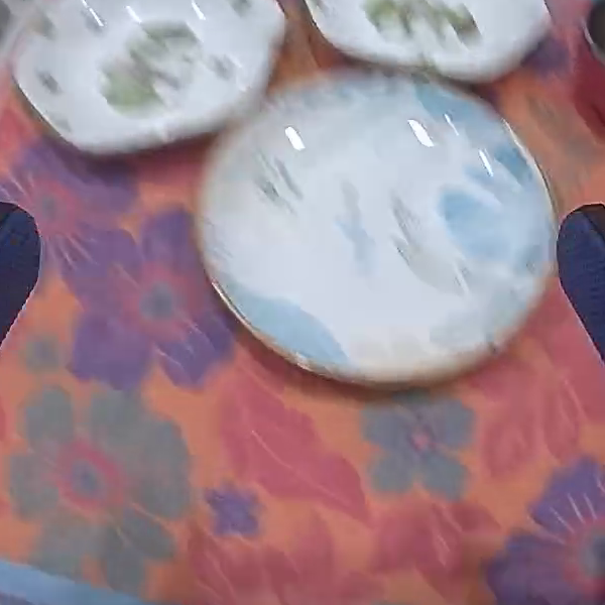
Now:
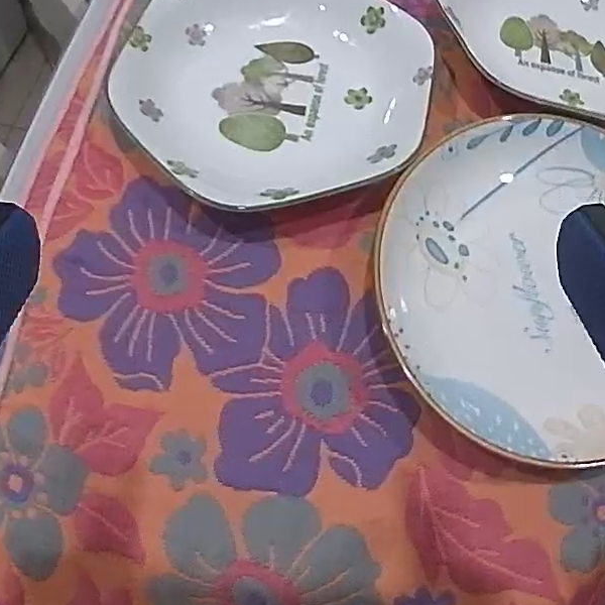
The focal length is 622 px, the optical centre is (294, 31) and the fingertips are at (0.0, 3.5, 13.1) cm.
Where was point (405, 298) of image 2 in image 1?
[235, 231]
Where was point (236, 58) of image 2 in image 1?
[123, 39]
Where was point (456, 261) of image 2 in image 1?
[289, 201]
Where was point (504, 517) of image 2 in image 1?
[314, 430]
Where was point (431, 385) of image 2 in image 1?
[244, 303]
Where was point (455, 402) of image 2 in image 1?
[267, 319]
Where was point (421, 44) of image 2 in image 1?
[276, 21]
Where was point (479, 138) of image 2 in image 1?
[318, 97]
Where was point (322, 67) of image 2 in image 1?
[196, 43]
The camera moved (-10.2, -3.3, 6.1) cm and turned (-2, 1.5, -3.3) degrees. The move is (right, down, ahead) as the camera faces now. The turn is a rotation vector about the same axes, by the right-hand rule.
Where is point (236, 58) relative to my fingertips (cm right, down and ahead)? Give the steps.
Same point in image 1: (123, 39)
Lens distortion: small
With the camera's turn undone = (123, 39) rotated by (2, -1.5, 3.3) degrees = (106, 7)
Disparity in x = 106 − 236 = -130 px
Pixels from centre = 106 − 294 = -188 px
Depth = (focal length × move right − pixels from centre × move ahead) / disparity = (622 × (-10.2) − (-188) × 6.1) / (-130) = (-6344.4 − (-1146.8)) / (-130) = -5197.6 / (-130) = 40.0 cm
Right of the camera = (x − centre x) × depth / focal length = (236 − 294) × 40.0 / 622 = -3.7 cm
Down from the camera = (y − centre y) × depth / focal length = (58 − 31) × 40.0 / 622 = 1.7 cm
From the fingertips = (right, down, depth) − fingertips = (-3.7, 1.7, 40.0) − (0.0, 3.5, 13.1) = (-3.7, -1.8, 26.9) cm
Between the fingers? no
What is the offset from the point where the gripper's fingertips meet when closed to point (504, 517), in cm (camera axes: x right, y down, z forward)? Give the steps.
Same point in image 1: (314, 430)
Lens distortion: too large to triangulate
Estimated depth ≈ 20.2 cm
Right of the camera ≈ 9.4 cm
Down from the camera ≈ 21.7 cm
From the fingertips = (right, down, depth) − fingertips = (9.4, 21.7, 20.2) − (0.0, 3.5, 13.1) = (9.4, 18.2, 7.1) cm
Between the fingers? no
